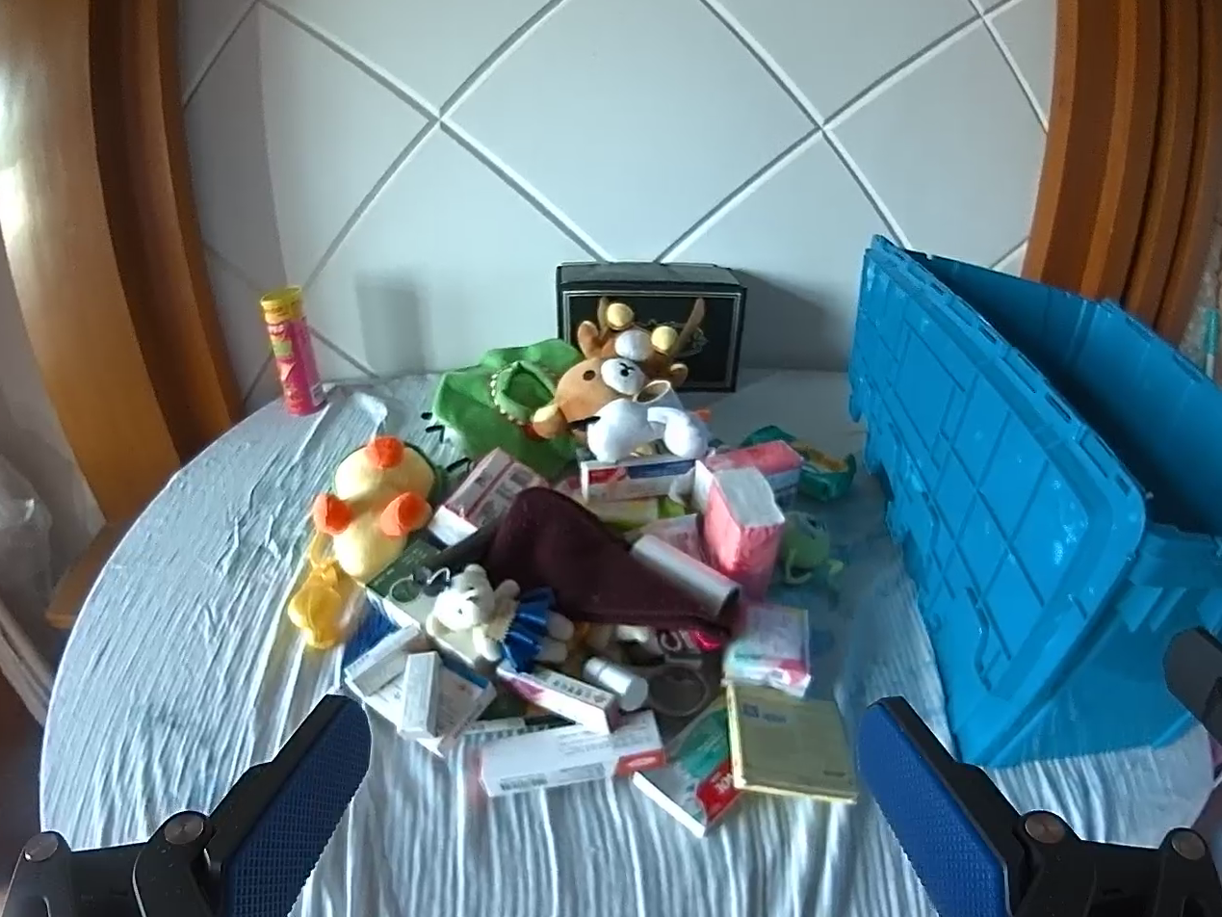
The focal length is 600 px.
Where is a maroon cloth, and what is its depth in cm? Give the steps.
Location: (549, 540)
Edges: (498, 525), (728, 629)
Size in pixels = √((728 - 498)² + (629 - 525)²) = 252 px
Actual size ≈ 21.4 cm
Depth = focal length · actual size / size in pixels = 600 · 21.4 / 252 = 51.0 cm
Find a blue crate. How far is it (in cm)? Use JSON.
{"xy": [1084, 501], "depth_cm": 24.5}
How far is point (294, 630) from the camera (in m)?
0.528
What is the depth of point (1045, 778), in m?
0.395
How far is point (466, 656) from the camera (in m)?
0.452
